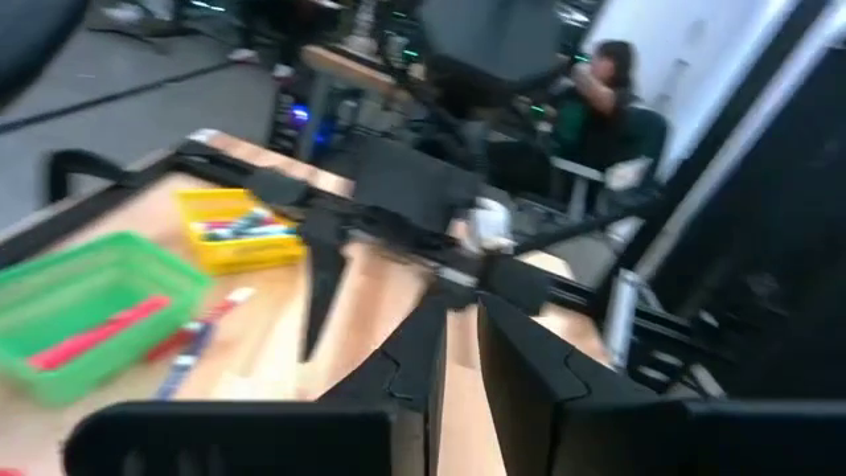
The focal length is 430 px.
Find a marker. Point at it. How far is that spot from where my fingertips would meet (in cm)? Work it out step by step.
Where the fingertips would meet: pixel (465, 316), depth: about 11.0 cm
Marker: pixel (242, 292), depth: about 48.8 cm
Ahead = object depth - fingertip depth = 48.8 - 11.0 = 37.8 cm
Right of the fingertips: about -22.0 cm
Down from the fingertips: about 3.9 cm
Total distance = sqrt(ahead^2 + right^2 + down^2) = sqrt(37.8^2 + (-22.0)^2 + 3.9^2) = 43.9 cm
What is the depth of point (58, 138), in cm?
209.9
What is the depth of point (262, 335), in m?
0.455
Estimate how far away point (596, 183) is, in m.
2.167
